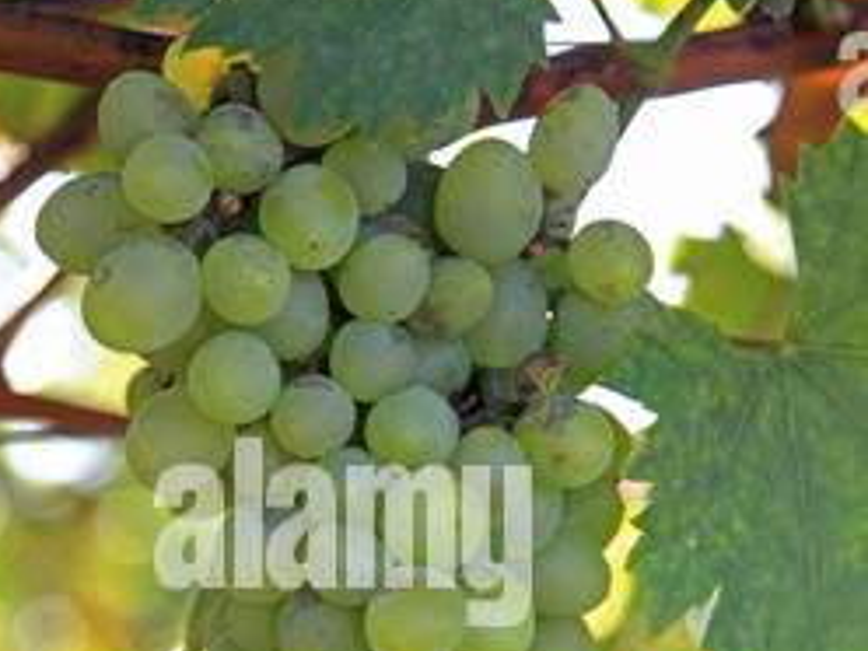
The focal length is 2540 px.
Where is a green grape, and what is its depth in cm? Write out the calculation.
Position in the image: (488, 201)
Endpoints: (484, 264), (495, 138)
Apparent span = √((495 - 484)² + (264 - 138)²) = 126 px
Real span ≈ 2.0 cm
Distance = focal length · real span / apparent span = 2540 · 2.0 / 126 = 40.3 cm
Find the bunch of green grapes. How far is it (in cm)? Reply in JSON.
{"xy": [383, 610], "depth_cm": 38.9}
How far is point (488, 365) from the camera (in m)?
0.416
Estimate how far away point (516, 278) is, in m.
0.413
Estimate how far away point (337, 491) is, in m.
0.398
